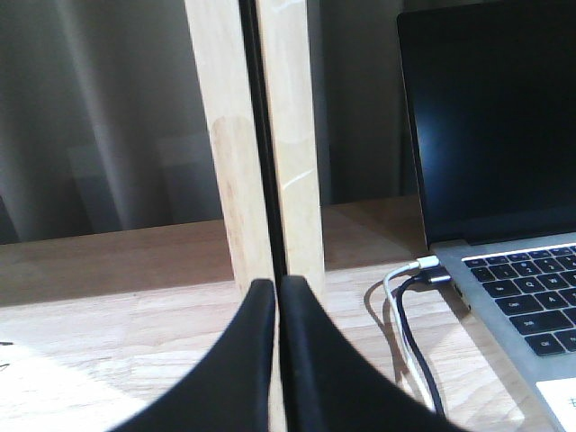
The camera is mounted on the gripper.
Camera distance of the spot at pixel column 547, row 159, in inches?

15.7

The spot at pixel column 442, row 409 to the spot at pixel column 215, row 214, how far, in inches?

15.9

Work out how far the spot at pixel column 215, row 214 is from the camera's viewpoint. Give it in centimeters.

60.6

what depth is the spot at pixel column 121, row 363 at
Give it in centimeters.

33.3

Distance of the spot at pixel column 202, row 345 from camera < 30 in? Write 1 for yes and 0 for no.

1

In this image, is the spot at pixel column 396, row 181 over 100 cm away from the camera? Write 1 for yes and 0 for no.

0

